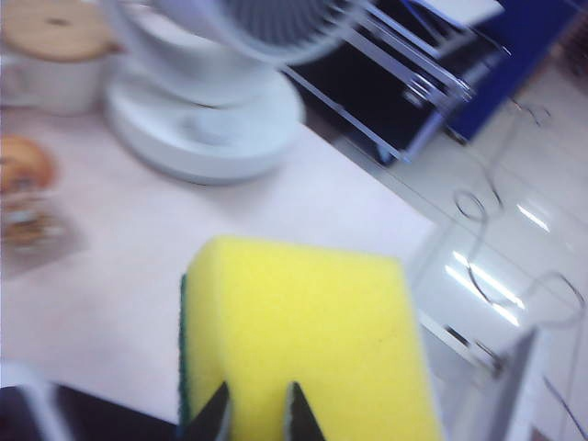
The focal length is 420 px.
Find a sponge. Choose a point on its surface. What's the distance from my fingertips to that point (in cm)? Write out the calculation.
Where the fingertips would meet: at (261, 388), depth ≈ 9.5 cm
Sponge: at (303, 341), depth ≈ 10.8 cm
Forward = object depth − fingertip depth = 10.8 − 9.5 = 1.3 cm
Right of the fingertips ≈ 1.0 cm
Down from the fingertips ≈ -0.7 cm
Straight-line distance = √(forward² + right² + down²) = √(1.3² + 1.0² + (-0.7)²) = 1.8 cm
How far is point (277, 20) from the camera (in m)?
0.322
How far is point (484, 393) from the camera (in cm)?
51.3
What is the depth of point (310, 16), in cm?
34.0
